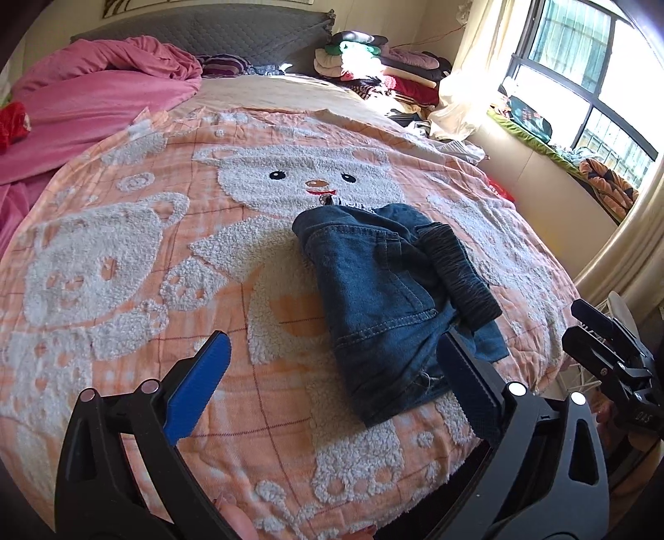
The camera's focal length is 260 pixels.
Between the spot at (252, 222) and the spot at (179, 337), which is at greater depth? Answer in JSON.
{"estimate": "spot at (252, 222)"}
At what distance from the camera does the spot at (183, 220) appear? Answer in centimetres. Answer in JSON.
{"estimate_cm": 25.9}
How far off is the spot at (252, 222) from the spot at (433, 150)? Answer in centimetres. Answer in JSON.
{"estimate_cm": 53.6}
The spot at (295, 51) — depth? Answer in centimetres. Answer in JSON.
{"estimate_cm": 144.6}
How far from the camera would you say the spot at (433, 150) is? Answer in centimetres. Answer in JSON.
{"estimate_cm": 58.7}
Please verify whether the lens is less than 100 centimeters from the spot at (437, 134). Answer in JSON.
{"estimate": false}
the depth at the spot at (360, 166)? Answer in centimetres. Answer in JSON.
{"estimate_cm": 43.4}
